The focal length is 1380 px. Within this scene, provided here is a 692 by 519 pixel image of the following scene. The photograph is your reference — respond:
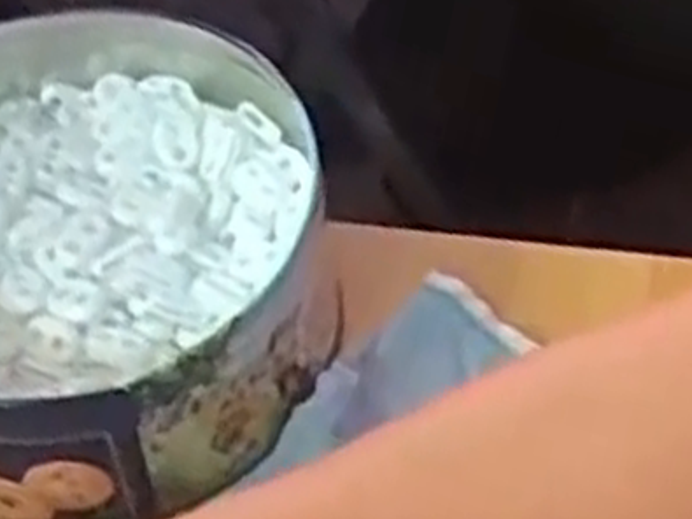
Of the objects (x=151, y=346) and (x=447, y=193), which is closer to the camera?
(x=151, y=346)

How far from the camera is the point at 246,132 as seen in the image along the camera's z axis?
50.6 cm

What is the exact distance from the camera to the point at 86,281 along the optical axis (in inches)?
18.47

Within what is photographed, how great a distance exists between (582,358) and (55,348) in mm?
212

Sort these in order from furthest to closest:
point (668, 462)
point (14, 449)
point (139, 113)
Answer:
1. point (139, 113)
2. point (14, 449)
3. point (668, 462)

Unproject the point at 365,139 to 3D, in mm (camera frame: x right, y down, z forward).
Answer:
(15, -93, 1077)

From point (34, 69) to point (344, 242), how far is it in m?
0.147

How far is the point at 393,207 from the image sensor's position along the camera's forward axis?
3.681ft

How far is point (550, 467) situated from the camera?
0.295 m

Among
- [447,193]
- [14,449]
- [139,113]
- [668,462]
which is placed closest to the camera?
[668,462]

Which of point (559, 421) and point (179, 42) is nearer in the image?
point (559, 421)

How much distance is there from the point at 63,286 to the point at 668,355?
0.759 feet

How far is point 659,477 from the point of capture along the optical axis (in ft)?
0.979

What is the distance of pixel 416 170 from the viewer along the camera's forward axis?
108.3 centimetres

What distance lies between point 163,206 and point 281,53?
0.566 meters

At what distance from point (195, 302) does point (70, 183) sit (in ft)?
0.247

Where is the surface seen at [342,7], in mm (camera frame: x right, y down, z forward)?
(-3, -173, 958)

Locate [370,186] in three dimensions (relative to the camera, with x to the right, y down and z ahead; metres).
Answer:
(0.019, -0.058, 1.110)

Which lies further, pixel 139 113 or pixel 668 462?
pixel 139 113

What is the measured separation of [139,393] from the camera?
1.310 ft

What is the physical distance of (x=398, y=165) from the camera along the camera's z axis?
1.086 metres

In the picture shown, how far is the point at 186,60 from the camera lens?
1.734 ft

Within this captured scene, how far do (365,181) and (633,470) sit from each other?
32.16 inches
